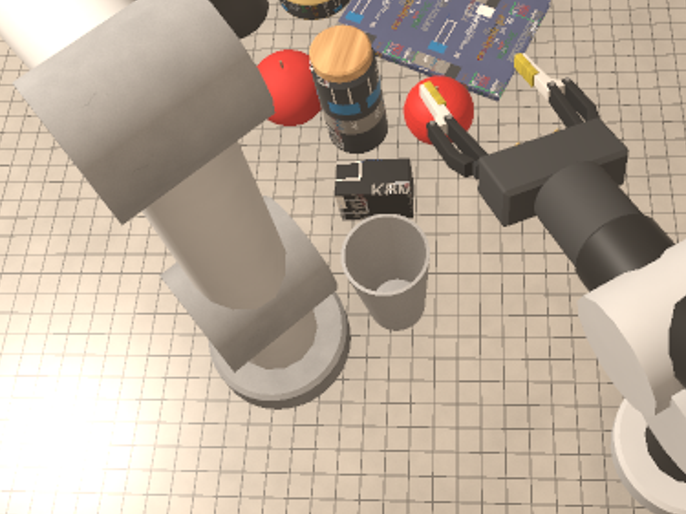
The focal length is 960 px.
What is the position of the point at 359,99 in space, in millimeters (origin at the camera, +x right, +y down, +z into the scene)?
(15, -143, 866)

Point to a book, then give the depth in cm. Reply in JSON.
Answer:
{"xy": [445, 21], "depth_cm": 100.0}

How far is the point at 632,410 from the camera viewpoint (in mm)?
786

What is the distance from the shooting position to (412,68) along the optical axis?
98.8 centimetres

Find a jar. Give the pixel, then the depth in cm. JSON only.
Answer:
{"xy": [348, 88], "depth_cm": 84.7}

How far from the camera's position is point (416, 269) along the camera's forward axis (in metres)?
0.86

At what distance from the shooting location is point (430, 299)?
2.906 feet

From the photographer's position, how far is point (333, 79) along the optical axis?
838 millimetres

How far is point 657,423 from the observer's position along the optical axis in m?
0.66

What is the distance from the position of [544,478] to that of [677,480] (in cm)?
10.7

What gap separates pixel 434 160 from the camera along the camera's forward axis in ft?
3.10

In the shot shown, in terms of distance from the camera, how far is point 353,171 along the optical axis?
89.0cm

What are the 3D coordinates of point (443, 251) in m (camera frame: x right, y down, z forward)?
(0.095, -0.006, 0.903)
